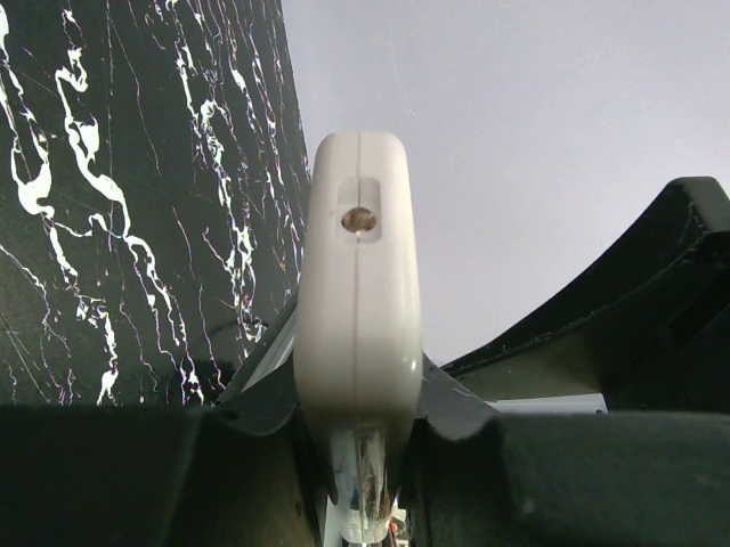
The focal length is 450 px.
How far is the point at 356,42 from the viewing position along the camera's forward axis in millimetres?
608

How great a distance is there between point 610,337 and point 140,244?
0.831 ft

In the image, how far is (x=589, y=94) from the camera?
1.953 feet

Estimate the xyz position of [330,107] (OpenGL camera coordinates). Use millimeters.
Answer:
(-53, 248, -645)

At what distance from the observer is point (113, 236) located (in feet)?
0.809

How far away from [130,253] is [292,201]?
0.994ft

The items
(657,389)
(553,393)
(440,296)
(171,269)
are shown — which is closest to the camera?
(657,389)

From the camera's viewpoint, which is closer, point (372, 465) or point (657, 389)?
point (372, 465)

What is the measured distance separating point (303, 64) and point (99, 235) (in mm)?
470

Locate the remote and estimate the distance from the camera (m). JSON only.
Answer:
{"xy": [357, 285], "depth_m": 0.064}

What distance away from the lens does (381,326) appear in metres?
0.060

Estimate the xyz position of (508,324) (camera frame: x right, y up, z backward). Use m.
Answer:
(0.237, -0.078, -0.745)

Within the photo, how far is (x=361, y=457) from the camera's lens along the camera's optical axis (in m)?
0.072

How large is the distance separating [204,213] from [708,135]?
65.6 cm

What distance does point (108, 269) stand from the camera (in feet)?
0.792

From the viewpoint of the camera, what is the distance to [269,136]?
19.08 inches

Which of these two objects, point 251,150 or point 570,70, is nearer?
point 251,150

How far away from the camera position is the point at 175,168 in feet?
1.011
